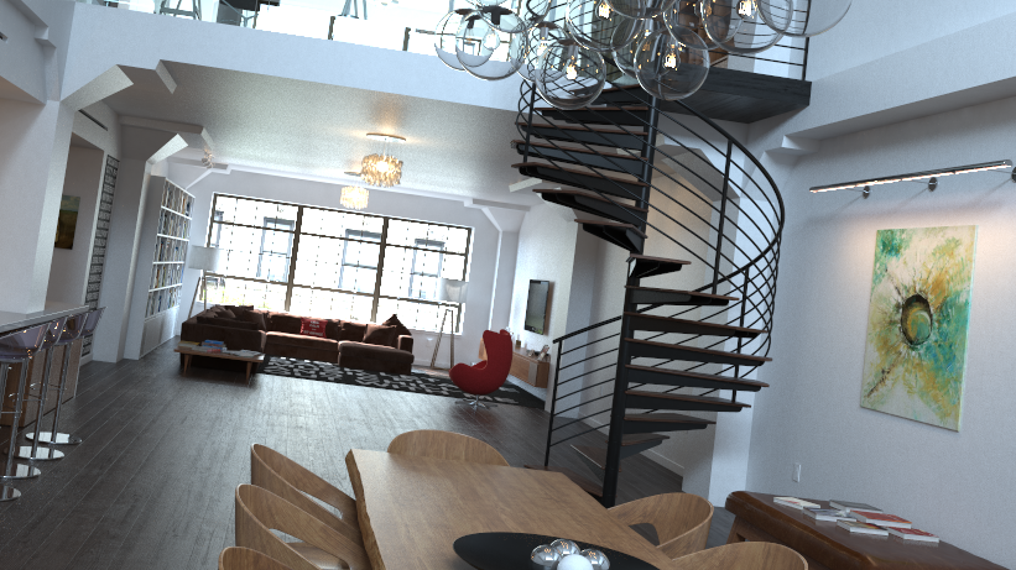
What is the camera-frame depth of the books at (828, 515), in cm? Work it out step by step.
Edge pixels: (803, 512), (854, 518)
Actual span across the line of sight ~ 30.2 cm
Span in pixels = sqrt((854 - 803)**2 + (518 - 512)**2) = 51 px
Focal length ~ 1100 px
Distance = focal length * actual span / span in pixels = 1100 * 30.2 / 51 = 651.4 cm
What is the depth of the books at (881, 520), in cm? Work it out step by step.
Edge pixels: (853, 515), (911, 522)
Actual span across the line of sight ~ 34.7 cm
Span in pixels = sqrt((911 - 853)**2 + (522 - 515)**2) = 58 px
Distance = focal length * actual span / span in pixels = 1100 * 34.7 / 58 = 658.1 cm
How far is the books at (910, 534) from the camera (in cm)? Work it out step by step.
Edge pixels: (887, 531), (939, 539)
Actual span across the line of sight ~ 29.4 cm
Span in pixels = sqrt((939 - 887)**2 + (539 - 531)**2) = 53 px
Distance = focal length * actual span / span in pixels = 1100 * 29.4 / 53 = 610.2 cm
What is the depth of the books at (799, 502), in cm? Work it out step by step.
Edge pixels: (773, 497), (820, 507)
Actual span across the line of sight ~ 29.5 cm
Span in pixels = sqrt((820 - 773)**2 + (507 - 497)**2) = 48 px
Distance = focal length * actual span / span in pixels = 1100 * 29.5 / 48 = 676.0 cm
